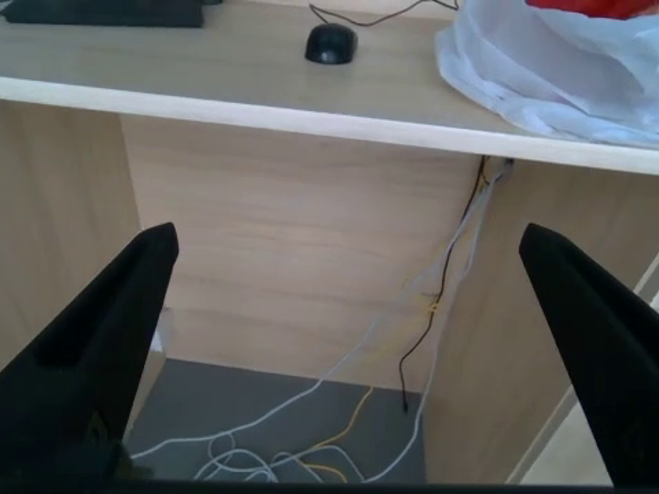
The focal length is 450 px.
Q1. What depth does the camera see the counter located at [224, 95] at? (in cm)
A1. 33.0 cm

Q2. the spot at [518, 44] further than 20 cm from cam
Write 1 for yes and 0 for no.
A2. 1

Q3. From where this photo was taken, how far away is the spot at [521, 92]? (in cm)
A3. 35.3 cm

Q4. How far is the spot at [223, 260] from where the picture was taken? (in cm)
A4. 106.3 cm

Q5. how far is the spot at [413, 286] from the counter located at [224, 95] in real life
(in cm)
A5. 77.2 cm

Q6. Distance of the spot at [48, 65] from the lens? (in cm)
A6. 36.5 cm

